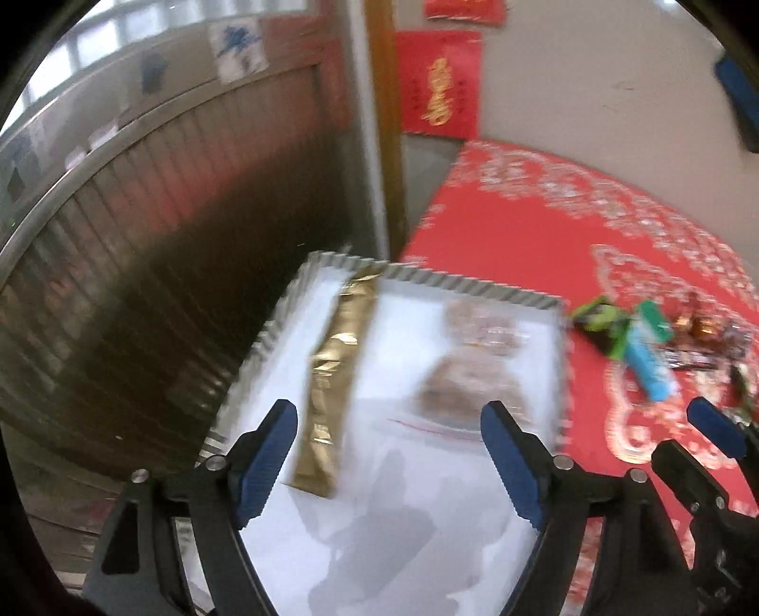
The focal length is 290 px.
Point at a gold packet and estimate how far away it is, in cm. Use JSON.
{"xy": [335, 375], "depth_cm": 20.0}
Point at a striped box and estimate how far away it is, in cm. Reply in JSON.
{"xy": [427, 277], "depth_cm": 23.7}
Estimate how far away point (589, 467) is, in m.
0.165
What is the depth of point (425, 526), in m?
0.155
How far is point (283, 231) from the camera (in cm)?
41.6
